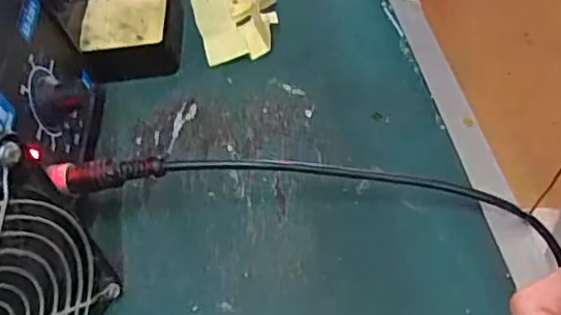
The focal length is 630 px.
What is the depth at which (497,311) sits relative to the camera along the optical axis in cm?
28.3

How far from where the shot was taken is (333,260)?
31.8 cm

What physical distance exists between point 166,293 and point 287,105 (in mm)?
137

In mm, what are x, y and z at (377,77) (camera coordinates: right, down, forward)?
(61, -50, 394)

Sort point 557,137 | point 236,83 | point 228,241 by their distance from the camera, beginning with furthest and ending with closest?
1. point 557,137
2. point 236,83
3. point 228,241

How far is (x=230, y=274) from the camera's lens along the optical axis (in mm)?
320

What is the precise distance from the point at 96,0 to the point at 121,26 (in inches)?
1.33

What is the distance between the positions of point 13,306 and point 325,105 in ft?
0.668

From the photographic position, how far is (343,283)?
0.309 m

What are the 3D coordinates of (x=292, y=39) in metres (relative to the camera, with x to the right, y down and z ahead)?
(0.009, -0.078, 0.422)

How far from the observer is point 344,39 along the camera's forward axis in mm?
424

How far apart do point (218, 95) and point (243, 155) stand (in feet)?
0.169

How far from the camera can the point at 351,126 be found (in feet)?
1.224

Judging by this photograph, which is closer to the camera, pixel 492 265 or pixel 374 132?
pixel 492 265

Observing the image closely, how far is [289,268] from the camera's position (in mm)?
318

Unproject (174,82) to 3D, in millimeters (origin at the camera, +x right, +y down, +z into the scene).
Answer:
(-67, -48, 411)

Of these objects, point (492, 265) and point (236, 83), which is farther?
point (236, 83)

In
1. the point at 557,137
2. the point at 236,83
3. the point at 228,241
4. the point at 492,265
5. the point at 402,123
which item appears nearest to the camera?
the point at 492,265

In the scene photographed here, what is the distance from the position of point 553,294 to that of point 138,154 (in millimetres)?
248

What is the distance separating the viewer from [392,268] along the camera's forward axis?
0.309 m

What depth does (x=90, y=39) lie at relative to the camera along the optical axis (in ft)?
1.382

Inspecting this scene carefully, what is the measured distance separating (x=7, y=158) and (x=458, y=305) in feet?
0.661

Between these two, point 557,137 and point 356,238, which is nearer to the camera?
point 356,238
